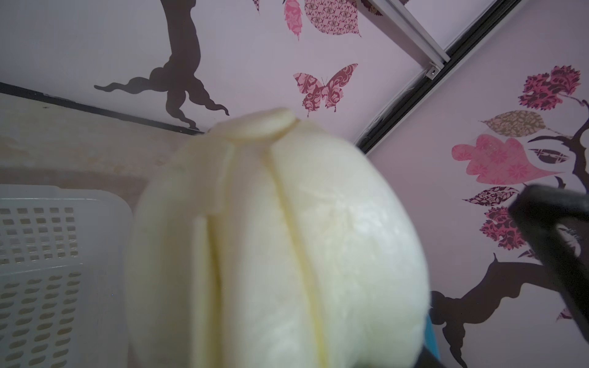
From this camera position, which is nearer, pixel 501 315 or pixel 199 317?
pixel 199 317

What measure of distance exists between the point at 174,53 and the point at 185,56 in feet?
0.06

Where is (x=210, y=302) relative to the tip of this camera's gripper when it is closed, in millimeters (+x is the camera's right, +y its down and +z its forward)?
(-24, -17, -36)

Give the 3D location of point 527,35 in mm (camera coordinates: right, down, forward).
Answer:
(520, -294, 461)

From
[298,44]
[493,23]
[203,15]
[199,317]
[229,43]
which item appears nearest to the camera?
[199,317]

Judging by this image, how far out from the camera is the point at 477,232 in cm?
49.0

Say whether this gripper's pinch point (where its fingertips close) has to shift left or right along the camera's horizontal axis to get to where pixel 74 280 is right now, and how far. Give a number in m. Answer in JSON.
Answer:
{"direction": "left", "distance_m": 0.272}

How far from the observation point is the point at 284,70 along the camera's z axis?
0.50m

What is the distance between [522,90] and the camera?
457 mm

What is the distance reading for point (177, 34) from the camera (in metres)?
0.39

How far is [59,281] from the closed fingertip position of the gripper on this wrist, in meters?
0.33

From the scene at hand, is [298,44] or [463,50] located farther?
[463,50]

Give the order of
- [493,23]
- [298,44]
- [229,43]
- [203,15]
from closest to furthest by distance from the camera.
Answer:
[203,15] → [229,43] → [298,44] → [493,23]

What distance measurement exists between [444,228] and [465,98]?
1.074 ft

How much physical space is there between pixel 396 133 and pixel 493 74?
259 millimetres

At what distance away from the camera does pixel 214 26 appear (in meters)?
0.40

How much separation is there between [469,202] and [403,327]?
598 millimetres

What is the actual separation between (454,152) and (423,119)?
0.431ft

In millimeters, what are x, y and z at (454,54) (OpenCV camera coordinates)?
(424, -304, 555)

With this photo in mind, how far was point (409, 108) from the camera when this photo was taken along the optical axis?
0.65m

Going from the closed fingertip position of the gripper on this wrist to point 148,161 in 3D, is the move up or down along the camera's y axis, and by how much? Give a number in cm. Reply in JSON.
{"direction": "up", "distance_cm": 7.6}

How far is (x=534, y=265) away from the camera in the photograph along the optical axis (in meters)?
0.41

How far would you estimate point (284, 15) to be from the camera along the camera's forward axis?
1.358 feet

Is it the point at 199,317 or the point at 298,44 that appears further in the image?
the point at 298,44

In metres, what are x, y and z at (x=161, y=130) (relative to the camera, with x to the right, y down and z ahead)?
(-0.299, -0.091, 0.449)

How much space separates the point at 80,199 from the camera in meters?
0.22

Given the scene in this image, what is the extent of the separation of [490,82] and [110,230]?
0.79 meters
